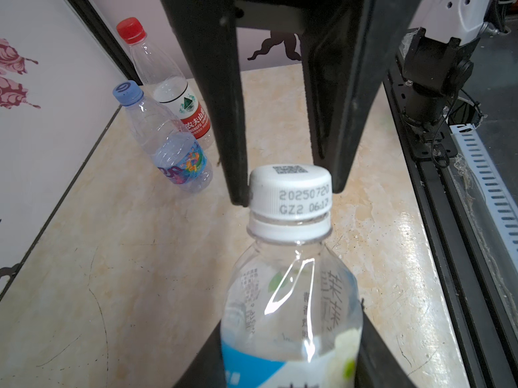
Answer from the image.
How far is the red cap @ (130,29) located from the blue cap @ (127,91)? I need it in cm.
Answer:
roughly 9.4 centimetres
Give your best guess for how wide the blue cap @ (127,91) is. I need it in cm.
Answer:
roughly 3.1 centimetres
